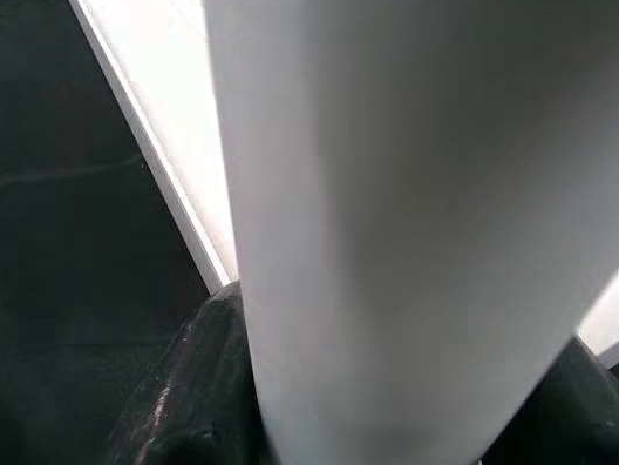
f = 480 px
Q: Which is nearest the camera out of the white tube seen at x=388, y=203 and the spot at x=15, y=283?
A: The white tube seen at x=388, y=203 sits closer.
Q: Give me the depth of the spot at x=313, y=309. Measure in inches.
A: It's about 2.1 in away.
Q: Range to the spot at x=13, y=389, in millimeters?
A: Maybe 194 mm.
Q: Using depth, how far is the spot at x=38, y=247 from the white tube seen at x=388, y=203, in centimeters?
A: It comes to 24.8 cm.
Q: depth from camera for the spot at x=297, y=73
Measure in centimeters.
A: I'd estimate 4.6 cm.
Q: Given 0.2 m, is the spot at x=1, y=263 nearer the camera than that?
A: No.
